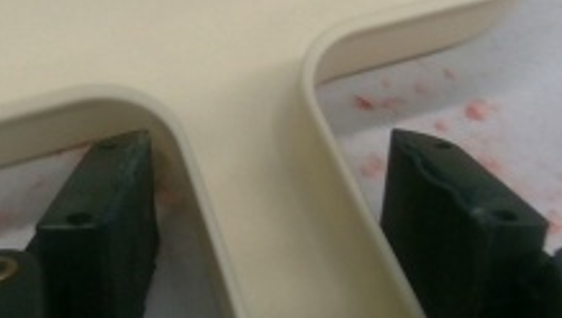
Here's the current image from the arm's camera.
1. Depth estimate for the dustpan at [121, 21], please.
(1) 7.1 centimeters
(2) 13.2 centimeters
2
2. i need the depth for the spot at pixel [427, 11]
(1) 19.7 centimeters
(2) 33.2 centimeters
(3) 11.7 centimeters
3
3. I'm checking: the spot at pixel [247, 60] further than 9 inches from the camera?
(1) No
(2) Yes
1
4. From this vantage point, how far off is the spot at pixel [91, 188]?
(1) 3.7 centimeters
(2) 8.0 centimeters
2
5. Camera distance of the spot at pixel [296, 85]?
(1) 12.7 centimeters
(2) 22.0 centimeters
1
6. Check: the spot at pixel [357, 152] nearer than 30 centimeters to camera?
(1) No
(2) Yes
2
